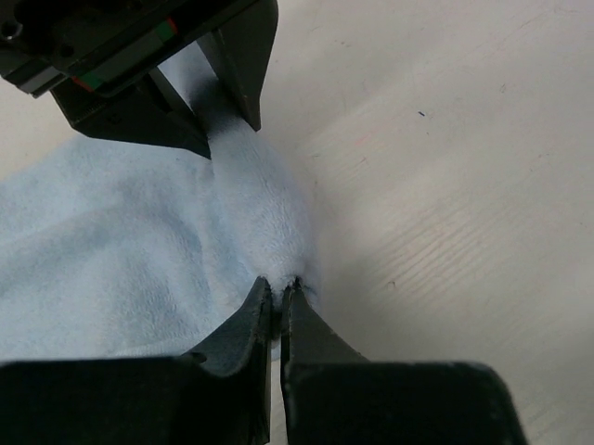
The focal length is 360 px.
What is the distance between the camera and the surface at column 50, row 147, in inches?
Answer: 10.3 in
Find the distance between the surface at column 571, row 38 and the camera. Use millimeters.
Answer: 193 mm
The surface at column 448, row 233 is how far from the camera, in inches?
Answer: 6.6 in
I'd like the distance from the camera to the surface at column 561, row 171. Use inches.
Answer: 6.5 in
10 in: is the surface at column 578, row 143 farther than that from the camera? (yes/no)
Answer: no
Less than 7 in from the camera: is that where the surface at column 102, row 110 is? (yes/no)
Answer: yes
